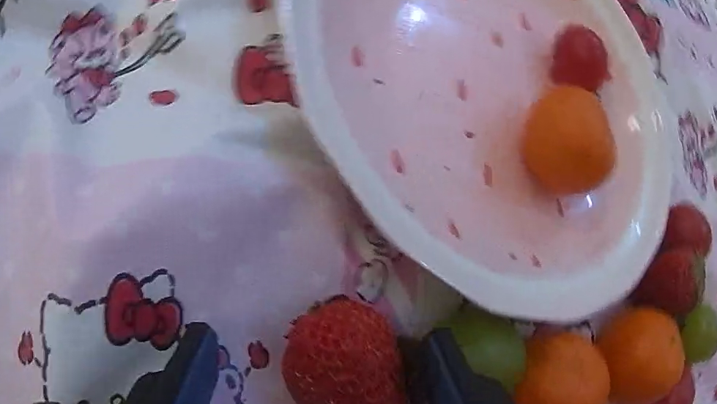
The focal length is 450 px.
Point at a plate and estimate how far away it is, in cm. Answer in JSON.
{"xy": [316, 73], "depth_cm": 13.0}
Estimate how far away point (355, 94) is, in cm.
15.4
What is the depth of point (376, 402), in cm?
10.8
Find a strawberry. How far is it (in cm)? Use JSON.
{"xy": [348, 386], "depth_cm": 10.8}
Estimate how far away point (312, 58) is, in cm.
13.0
